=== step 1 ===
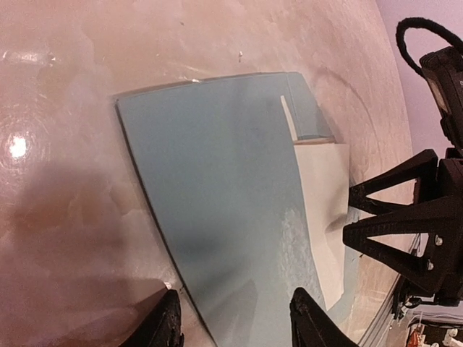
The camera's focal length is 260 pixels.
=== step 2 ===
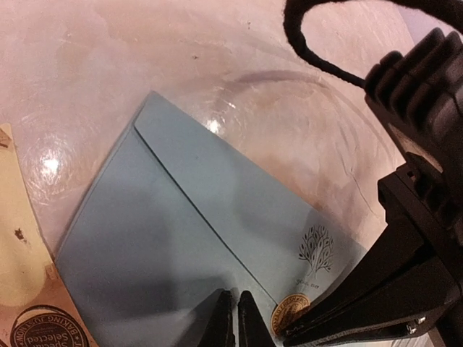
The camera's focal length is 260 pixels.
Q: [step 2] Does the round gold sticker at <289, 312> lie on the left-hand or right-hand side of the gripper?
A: right
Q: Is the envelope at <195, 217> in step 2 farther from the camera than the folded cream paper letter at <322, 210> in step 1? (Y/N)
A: N
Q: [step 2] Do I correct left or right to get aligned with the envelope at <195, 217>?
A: left
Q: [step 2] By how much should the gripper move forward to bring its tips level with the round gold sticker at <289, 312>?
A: approx. 10 millimetres
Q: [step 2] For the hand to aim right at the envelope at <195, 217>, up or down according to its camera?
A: up
